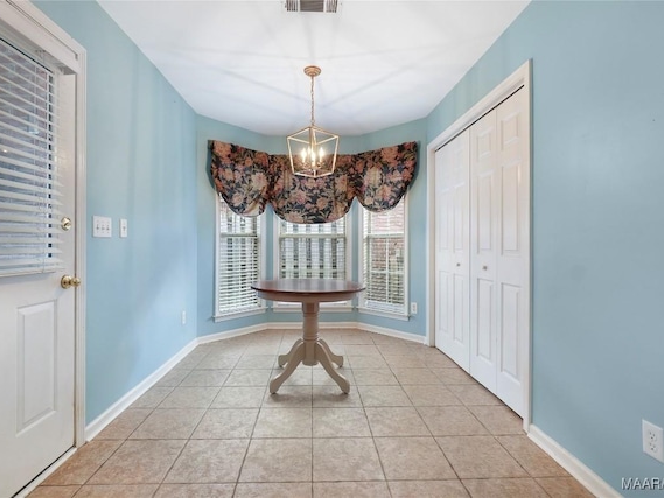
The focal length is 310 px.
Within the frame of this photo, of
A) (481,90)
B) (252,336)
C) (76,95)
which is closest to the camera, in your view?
(76,95)

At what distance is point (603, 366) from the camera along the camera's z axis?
136 cm

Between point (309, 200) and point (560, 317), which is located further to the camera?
point (309, 200)

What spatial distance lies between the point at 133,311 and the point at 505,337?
2.54 meters

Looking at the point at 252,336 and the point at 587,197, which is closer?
the point at 587,197

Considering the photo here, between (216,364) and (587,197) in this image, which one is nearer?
(587,197)

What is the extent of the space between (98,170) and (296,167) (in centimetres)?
223

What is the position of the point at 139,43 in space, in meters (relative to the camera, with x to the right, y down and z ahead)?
(-1.33, -1.41, 2.09)

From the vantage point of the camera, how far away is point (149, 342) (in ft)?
7.56

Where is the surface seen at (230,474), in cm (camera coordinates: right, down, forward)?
(-48, 106, 144)

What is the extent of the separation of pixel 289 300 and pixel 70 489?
53.9 inches

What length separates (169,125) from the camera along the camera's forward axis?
266 cm

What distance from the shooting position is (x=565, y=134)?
1564 mm

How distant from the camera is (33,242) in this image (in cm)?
131

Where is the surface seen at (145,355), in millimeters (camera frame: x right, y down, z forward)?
(-1380, 783, 2237)

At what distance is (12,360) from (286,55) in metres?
2.34

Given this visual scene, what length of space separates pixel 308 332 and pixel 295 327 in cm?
157

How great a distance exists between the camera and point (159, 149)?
248cm

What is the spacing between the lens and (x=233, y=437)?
5.58 ft

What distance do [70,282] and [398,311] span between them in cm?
303

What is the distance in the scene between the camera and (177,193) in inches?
111

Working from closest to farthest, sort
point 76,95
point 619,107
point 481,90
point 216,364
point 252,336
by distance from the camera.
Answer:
point 619,107 < point 76,95 < point 481,90 < point 216,364 < point 252,336

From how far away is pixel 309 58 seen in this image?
2.28 m
